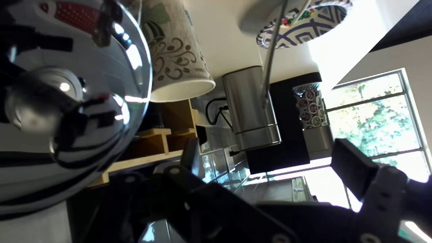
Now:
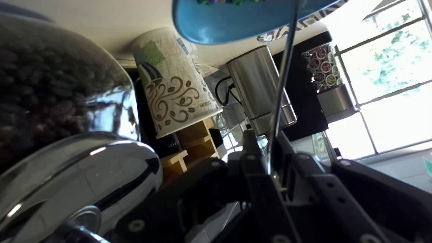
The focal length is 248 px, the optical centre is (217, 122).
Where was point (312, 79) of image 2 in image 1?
[299, 118]
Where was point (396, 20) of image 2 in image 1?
[380, 91]
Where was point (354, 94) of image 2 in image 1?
hidden
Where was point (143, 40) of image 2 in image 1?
[153, 2]
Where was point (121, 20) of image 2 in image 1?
out of view
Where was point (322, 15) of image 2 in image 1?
[316, 33]
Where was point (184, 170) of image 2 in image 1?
[165, 147]
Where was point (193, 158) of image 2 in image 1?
[174, 148]
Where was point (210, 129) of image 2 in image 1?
[197, 126]
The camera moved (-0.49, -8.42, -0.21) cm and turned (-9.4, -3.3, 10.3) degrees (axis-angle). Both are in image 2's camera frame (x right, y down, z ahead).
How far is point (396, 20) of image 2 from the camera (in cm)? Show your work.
Same point in image 1: (380, 91)
Lens distortion: small
Without the rotation = (380, 91) rotated by (9.4, 3.3, -10.3) degrees = (397, 13)
Disparity in y = 13 − 20 = -7 px, too small to triangulate
Estimated depth ≈ 342.1 cm
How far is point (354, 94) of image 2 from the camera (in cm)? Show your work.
Same point in image 1: hidden, so can't triangulate
Estimated depth ≈ 381.6 cm
